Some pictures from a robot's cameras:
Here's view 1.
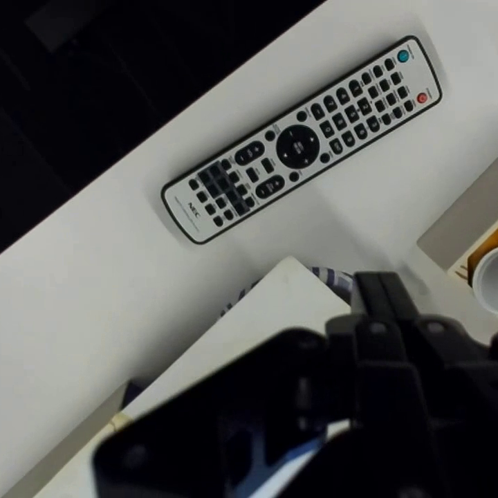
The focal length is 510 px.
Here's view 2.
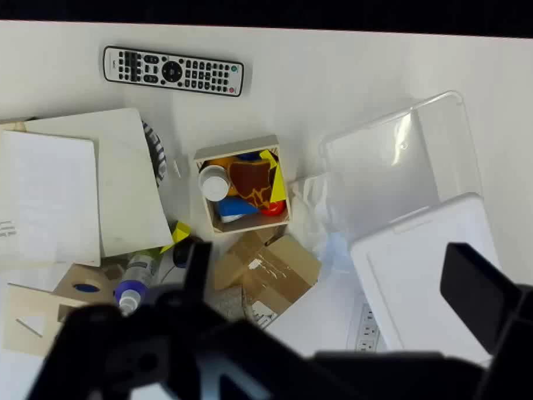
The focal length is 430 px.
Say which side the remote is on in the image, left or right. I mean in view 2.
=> Left
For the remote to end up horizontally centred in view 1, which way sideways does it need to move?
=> Left
